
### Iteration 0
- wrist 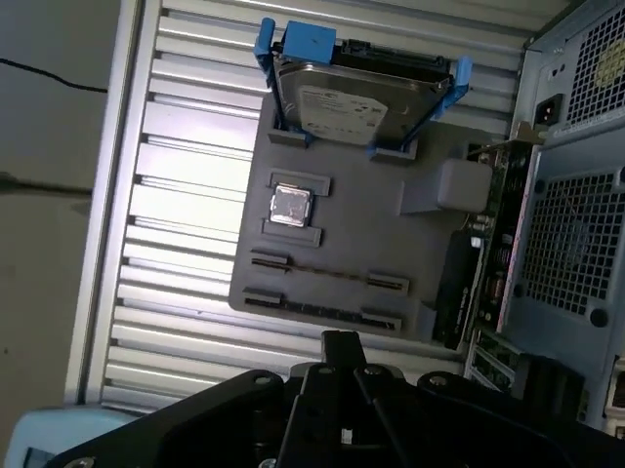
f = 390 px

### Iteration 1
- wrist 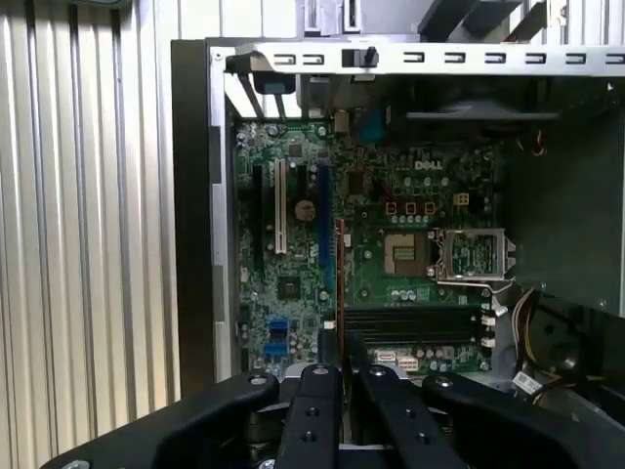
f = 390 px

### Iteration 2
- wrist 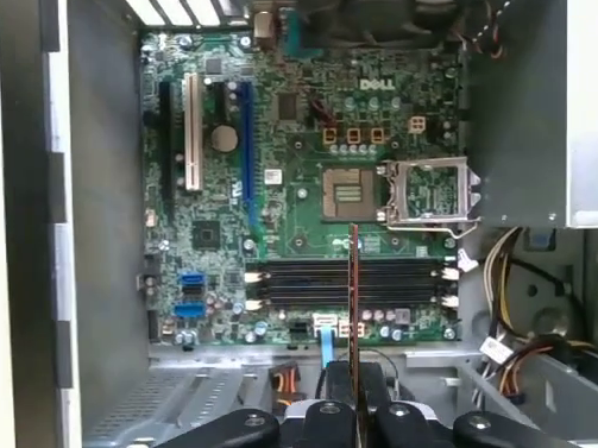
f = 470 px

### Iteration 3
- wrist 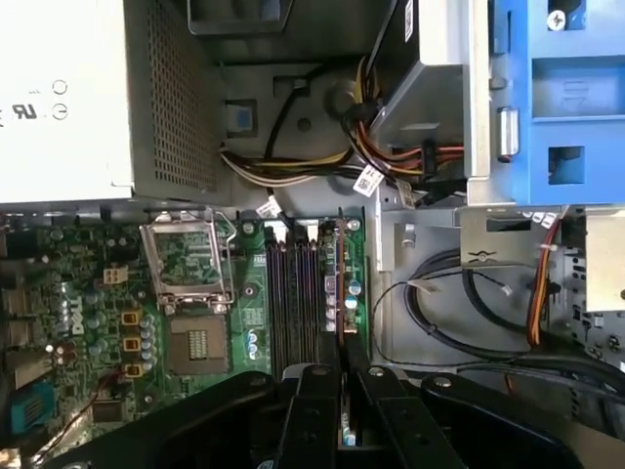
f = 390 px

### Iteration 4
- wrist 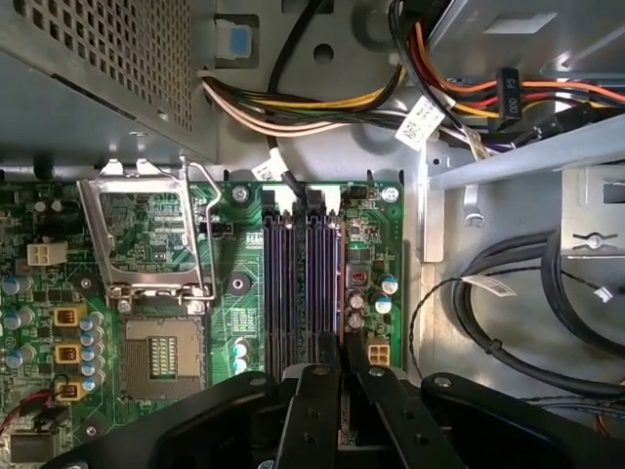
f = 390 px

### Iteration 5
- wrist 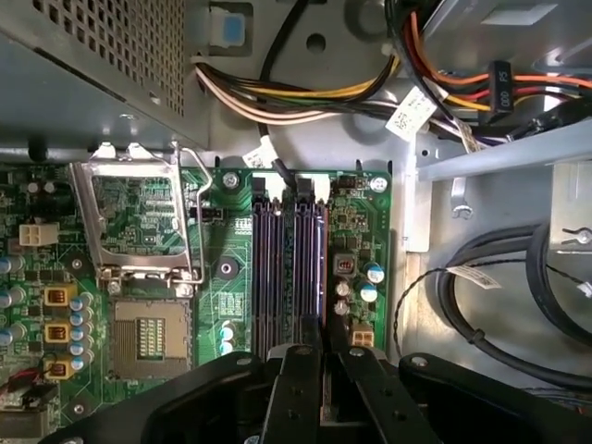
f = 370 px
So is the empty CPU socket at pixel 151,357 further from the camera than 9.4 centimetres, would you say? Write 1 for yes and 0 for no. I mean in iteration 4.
1
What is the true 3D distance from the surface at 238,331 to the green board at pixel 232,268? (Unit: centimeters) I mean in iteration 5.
approximately 3.2 centimetres
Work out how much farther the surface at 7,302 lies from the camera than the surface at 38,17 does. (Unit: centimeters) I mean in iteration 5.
approximately 11.1 centimetres
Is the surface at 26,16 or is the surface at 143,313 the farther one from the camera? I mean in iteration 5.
the surface at 143,313
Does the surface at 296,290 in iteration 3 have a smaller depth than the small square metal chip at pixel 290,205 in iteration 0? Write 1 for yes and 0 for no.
1
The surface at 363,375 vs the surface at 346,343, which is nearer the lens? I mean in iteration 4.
the surface at 363,375
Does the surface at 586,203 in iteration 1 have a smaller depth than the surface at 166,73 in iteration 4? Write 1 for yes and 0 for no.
0
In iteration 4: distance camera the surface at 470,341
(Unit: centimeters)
approximately 20.6 centimetres
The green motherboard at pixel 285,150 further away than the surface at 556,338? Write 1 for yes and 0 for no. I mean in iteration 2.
1
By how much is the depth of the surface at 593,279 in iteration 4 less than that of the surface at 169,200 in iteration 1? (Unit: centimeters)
17.3 centimetres
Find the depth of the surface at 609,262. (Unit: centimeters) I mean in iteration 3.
approximately 12.2 centimetres
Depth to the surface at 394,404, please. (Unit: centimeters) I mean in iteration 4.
approximately 9.3 centimetres
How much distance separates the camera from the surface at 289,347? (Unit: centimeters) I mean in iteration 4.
approximately 18.5 centimetres
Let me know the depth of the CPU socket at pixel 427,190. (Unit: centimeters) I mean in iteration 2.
approximately 36.5 centimetres
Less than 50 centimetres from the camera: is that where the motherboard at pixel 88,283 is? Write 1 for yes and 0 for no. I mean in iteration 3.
1
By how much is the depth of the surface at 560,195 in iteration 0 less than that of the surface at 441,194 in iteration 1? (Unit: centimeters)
9.6 centimetres
